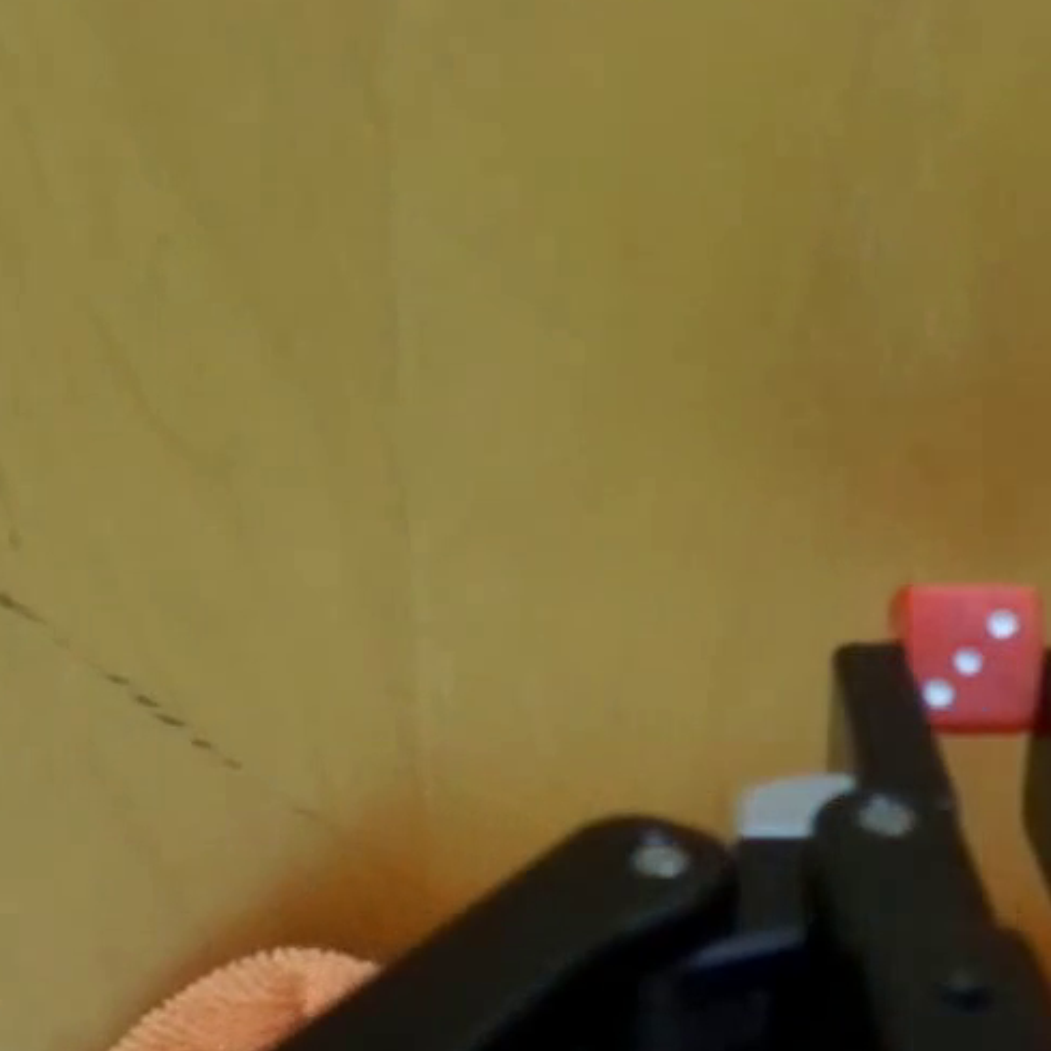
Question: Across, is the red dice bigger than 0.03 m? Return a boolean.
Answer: false

